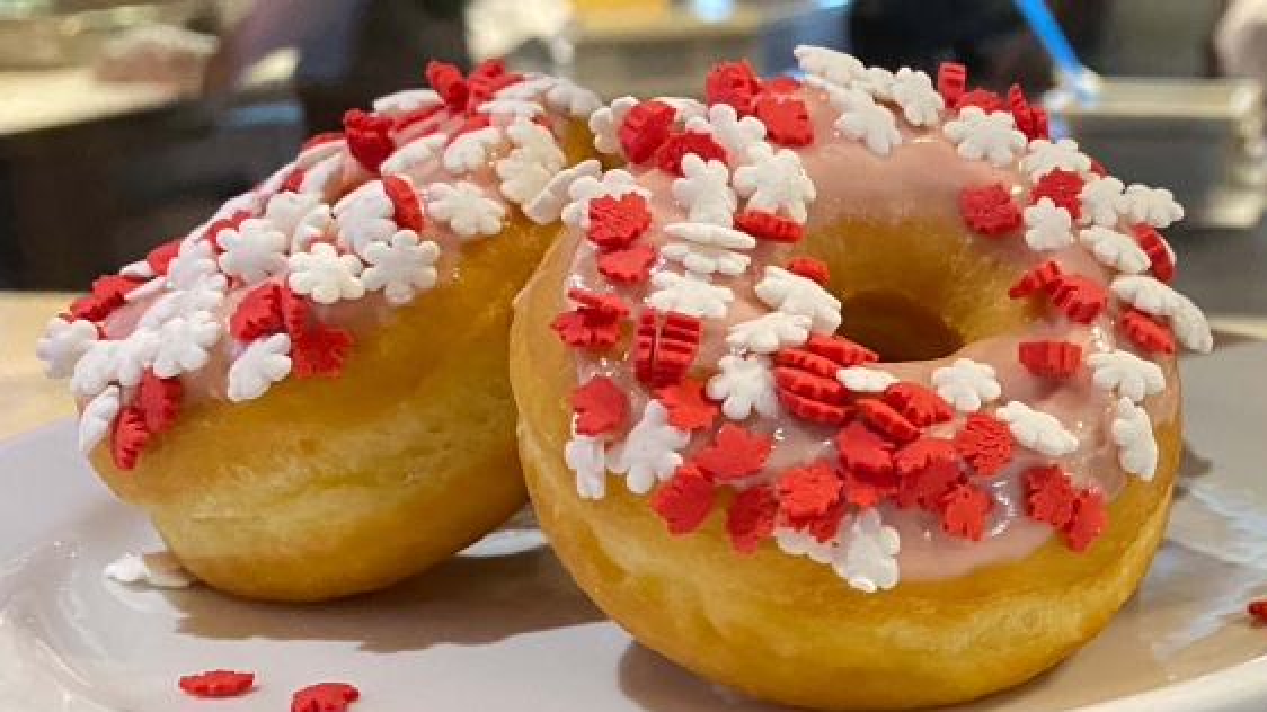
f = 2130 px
camera-to-point at x=364, y=431 distance: 29.4 cm.
3D distance between the point at x=231, y=361 and the glazed doughnut located at x=824, y=433: 8.7 cm.
camera range to the glazed doughnut located at x=824, y=433: 25.5 cm.
the point at x=866, y=393/the point at x=30, y=553 farther from lens: The point at x=30, y=553.
the point at x=231, y=361 depth from viewpoint: 29.0 cm.
